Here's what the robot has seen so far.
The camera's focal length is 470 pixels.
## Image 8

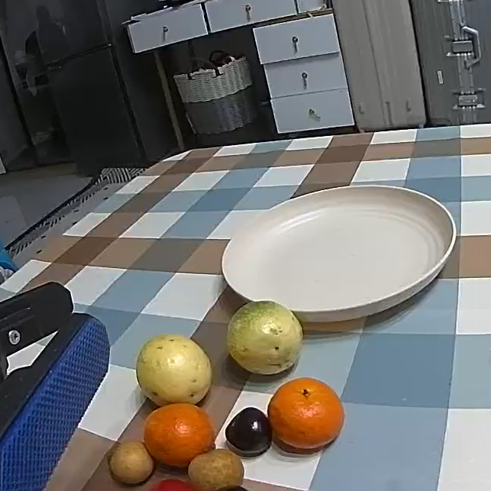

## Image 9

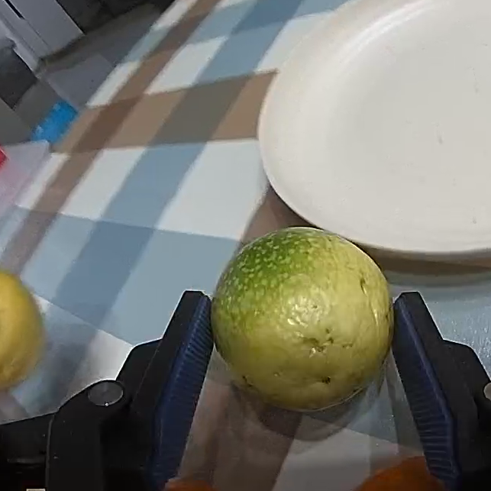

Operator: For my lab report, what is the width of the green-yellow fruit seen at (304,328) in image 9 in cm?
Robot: ~4.3 centimeters
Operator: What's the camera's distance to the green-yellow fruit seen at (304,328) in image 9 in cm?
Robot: ~9.6 centimeters
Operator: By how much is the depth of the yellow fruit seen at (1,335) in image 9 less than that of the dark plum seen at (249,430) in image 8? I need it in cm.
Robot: 9.9 centimeters
